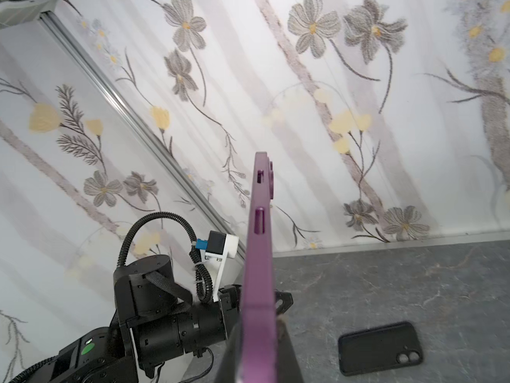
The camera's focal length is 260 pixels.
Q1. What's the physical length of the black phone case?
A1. 0.152 m

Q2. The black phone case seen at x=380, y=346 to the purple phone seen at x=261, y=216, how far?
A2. 0.529 m

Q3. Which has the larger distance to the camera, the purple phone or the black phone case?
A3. The black phone case

